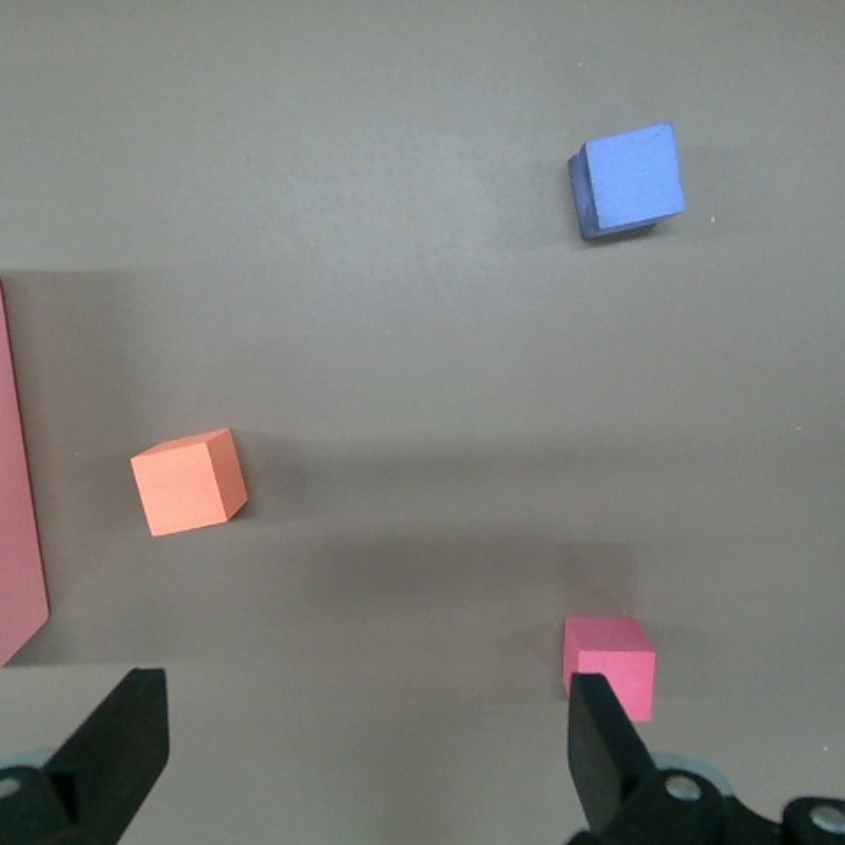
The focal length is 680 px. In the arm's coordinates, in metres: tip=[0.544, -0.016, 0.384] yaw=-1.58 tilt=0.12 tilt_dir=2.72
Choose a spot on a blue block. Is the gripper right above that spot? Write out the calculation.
Blue block: pixel (625, 175)
Where the gripper would land: (424, 411)
Error right in the picture ≈ 0.140 m
Error up in the picture ≈ 0.168 m
Picture right, in the arm's axes = (cos(yaw), sin(yaw)) = (cos(-1.58), sin(-1.58)) = (-0.009, -1.000)
Picture up, in the arm's axes = (-sin(yaw), cos(yaw)) = (1.000, -0.009)
Move = error right × picture right + error up × picture up = 0.140 × (-0.009, -1.000) + 0.168 × (1.000, -0.009) = (0.167, -0.142) m
Target = tip + move = (0.544, -0.016) + (0.167, -0.142) = (0.711, -0.158) m
Distance to move = √(0.167² + (-0.142)²) = 0.219 m
Lined up (within 0.02 m)? 0.219 ≥ 0.02, so no
